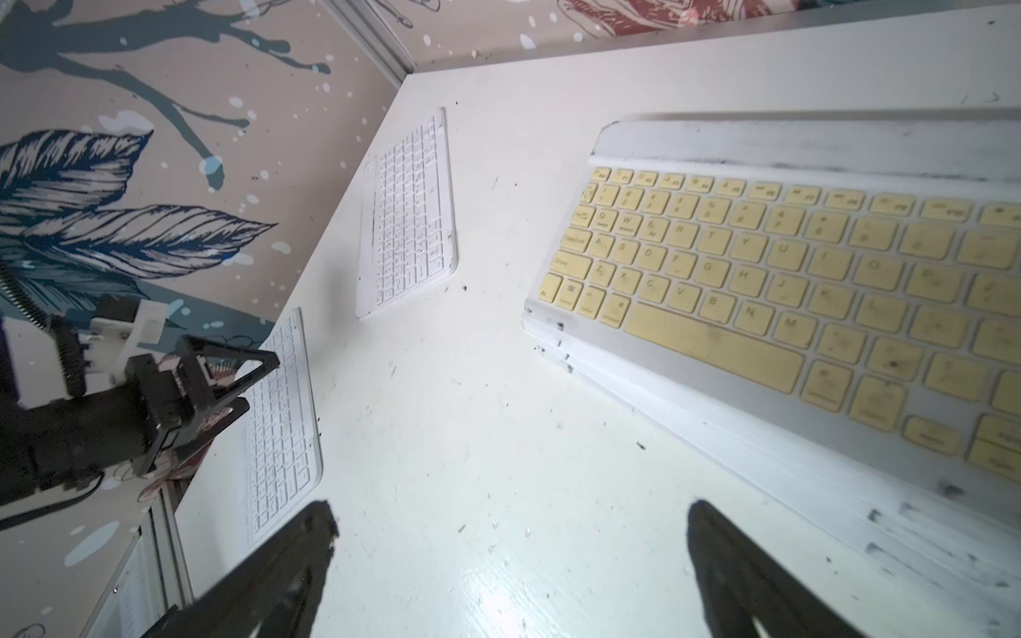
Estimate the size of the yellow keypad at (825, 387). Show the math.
True size ≈ 1.9 cm
Edge pixels: (818, 406), (834, 365)
Size in pixels = sqrt((834 - 818)^2 + (406 - 365)^2) = 44 px
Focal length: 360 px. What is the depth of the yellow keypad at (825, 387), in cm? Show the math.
Distance from the camera = focal length * true size / size in pixels = 360 * 1.9 / 44 = 15.5 cm
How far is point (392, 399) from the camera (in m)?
0.354
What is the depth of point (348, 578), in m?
0.312
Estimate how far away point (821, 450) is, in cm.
15.8
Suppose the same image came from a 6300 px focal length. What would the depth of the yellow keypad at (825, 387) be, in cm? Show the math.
Distance from the camera = focal length * true size / size in pixels = 6300 * 1.9 / 44 = 272.0 cm
